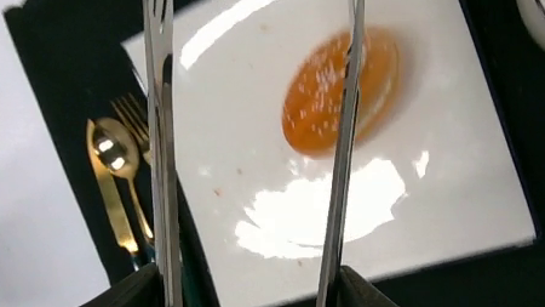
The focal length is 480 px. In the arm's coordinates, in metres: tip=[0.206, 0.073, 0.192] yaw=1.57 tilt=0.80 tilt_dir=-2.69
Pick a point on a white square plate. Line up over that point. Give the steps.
White square plate: pixel (449, 170)
Going straight down, the gripper lands at: (369, 203)
Gap right in the picture ~ 0.047 m
Gap up in the picture ~ 0.023 m
Picture right, in the arm's axes = (cos(yaw), sin(yaw)) = (cos(1.57), sin(1.57)) = (0.001, 1.000)
Picture up, in the arm's axes = (-sin(yaw), cos(yaw)) = (-1.000, 0.001)
Move = gap right * picture right + gap up * picture up = 0.047 * (0.001, 1.000) + 0.023 * (-1.000, 0.001) = (-0.023, 0.047) m
Target = tip + move = (0.206, 0.073) + (-0.023, 0.047) = (0.183, 0.120) m
Length of the move = sqrt((-0.023)**2 + 0.047**2) = 0.052 m
Lined up before moving (within 0.02 m)? 0.052 >= 0.02, so no
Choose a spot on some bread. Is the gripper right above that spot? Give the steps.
Bread: pixel (310, 97)
Going straight down, the gripper lands at: (369, 203)
Gap right in the picture ~ -0.032 m
Gap up in the picture ~ 0.066 m
Picture right, in the arm's axes = (cos(yaw), sin(yaw)) = (cos(1.57), sin(1.57)) = (0.001, 1.000)
Picture up, in the arm's axes = (-sin(yaw), cos(yaw)) = (-1.000, 0.001)
Move = gap right * picture right + gap up * picture up = -0.032 * (0.001, 1.000) + 0.066 * (-1.000, 0.001) = (-0.066, -0.032) m
Target = tip + move = (0.206, 0.073) + (-0.066, -0.032) = (0.140, 0.041) m
Length of the move = sqrt((-0.066)**2 + (-0.032)**2) = 0.073 m
Lined up (within 0.02 m)? 0.073 >= 0.02, so no
